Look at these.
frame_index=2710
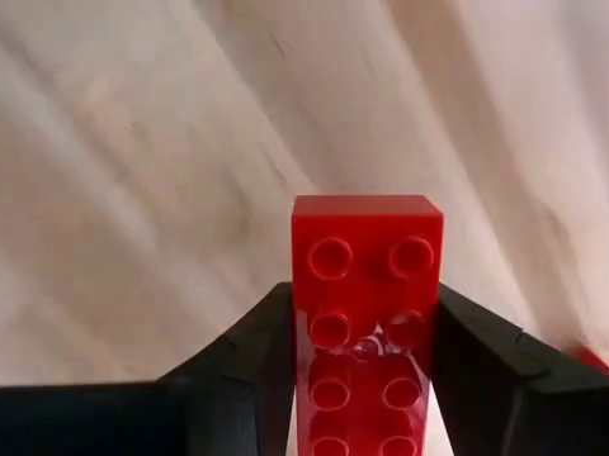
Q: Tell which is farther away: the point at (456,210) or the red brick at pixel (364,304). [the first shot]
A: point at (456,210)
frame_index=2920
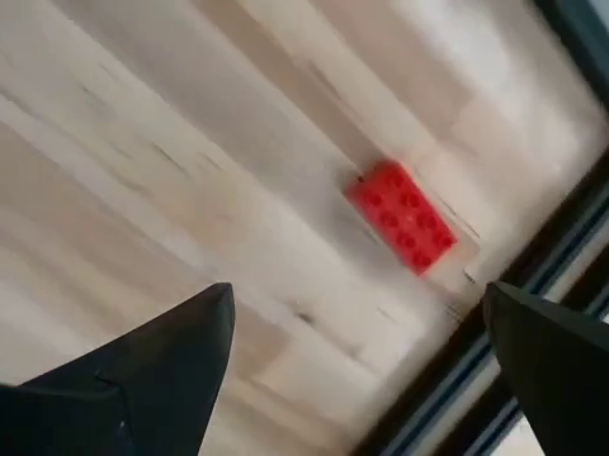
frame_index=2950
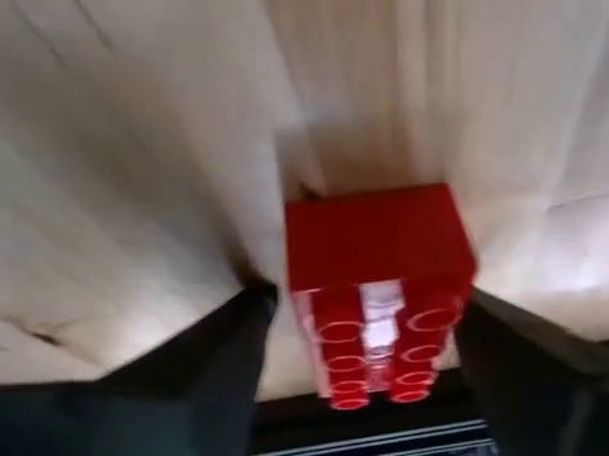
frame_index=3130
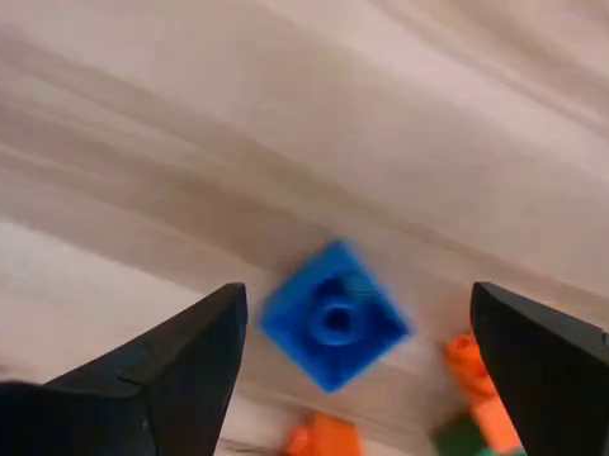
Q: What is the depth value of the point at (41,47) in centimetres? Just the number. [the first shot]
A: 10.9
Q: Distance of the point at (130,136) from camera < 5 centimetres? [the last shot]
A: no
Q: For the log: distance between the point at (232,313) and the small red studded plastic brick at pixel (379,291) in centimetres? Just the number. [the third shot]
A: 3.2
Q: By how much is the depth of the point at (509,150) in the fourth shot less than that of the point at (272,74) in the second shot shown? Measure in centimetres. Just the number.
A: 9.1
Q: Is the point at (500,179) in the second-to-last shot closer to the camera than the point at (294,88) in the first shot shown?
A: yes
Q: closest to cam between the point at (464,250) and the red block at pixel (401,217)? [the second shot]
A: red block at pixel (401,217)
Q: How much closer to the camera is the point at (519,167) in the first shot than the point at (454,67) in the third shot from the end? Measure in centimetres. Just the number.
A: 11.2
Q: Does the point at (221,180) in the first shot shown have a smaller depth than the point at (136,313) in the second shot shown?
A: yes
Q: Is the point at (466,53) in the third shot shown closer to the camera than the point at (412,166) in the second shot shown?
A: yes
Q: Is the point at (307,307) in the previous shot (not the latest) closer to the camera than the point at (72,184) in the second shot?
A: yes
